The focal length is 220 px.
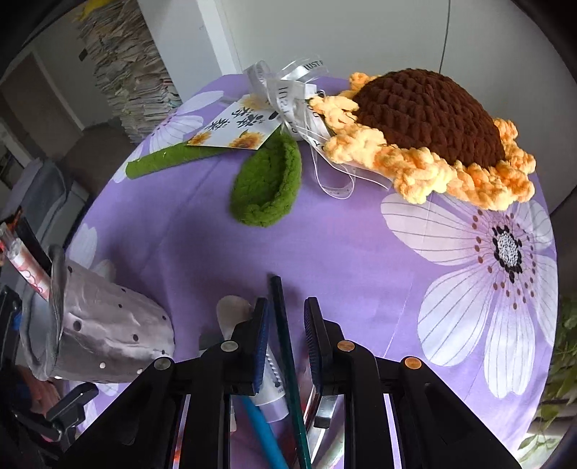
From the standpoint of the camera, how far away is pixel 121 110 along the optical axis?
909 millimetres

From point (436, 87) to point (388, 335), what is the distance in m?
0.18

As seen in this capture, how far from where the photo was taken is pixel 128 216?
198 mm

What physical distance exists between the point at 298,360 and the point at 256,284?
2.27 inches

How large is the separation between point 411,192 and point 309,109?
99 millimetres

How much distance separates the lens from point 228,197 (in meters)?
0.18

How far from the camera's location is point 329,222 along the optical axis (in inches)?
6.38

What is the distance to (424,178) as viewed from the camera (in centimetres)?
9.9

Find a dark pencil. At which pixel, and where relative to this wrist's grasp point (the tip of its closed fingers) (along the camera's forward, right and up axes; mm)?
[283,324], offset (0, -3, -11)

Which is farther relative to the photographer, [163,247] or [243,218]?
[163,247]

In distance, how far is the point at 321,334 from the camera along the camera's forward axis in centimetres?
8.5

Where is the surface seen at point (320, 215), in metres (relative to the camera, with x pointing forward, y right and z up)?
(0.165, 0.025, 0.023)

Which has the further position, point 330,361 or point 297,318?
point 297,318

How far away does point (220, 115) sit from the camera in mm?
205

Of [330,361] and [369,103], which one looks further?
[369,103]

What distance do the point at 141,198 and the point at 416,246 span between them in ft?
0.88

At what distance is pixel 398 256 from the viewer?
14.4cm

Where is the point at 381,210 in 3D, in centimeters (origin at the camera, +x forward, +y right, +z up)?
(16.0, 7.3, 2.8)
